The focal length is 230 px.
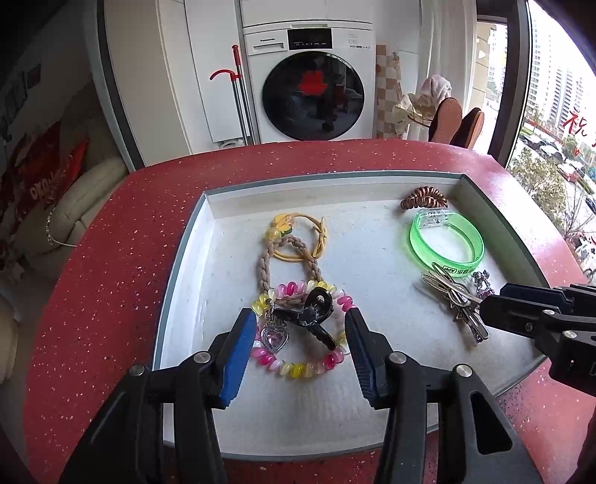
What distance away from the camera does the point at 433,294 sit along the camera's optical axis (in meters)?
0.150

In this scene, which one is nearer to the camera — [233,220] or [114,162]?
[233,220]

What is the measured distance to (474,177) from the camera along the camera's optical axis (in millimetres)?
265

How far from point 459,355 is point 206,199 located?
0.249 m

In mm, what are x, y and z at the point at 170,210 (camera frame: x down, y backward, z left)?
(-56, -253, 164)

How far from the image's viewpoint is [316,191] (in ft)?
0.702

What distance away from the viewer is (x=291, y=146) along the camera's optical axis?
33.6 cm

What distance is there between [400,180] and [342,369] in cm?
18.6

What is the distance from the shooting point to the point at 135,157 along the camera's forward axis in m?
0.789

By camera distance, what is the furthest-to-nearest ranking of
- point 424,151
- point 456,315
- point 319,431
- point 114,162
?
point 114,162
point 424,151
point 456,315
point 319,431

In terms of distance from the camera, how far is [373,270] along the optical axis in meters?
0.169

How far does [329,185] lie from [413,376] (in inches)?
7.21

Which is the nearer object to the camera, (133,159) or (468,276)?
(468,276)

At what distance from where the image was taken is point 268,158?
1.031 feet

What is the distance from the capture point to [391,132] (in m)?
1.080

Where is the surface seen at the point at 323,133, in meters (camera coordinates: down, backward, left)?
(-0.625, -1.057, -0.116)

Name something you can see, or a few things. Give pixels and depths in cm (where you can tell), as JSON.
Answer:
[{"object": "washing machine", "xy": [310, 80], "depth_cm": 83.9}, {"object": "green bracelet", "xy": [447, 241]}]

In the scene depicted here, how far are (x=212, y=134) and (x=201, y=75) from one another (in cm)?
34.9
